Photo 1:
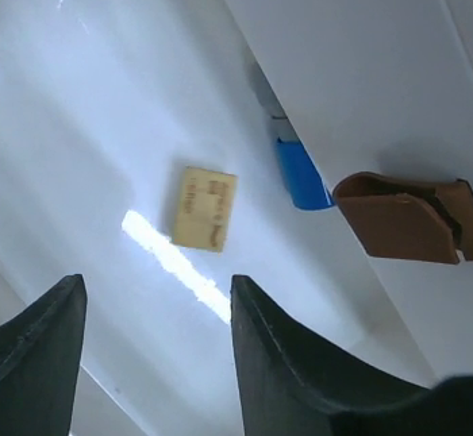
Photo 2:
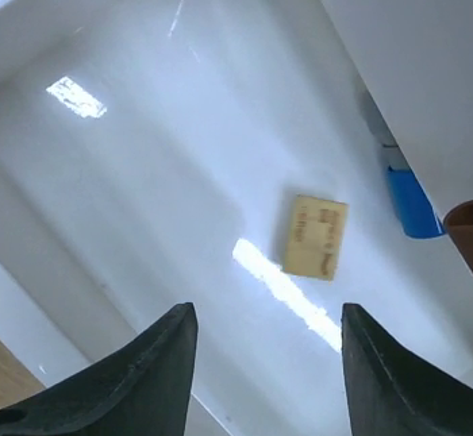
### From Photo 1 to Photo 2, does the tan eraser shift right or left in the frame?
right

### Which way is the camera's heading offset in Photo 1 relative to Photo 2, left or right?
right

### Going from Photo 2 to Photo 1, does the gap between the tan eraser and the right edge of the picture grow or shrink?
grow

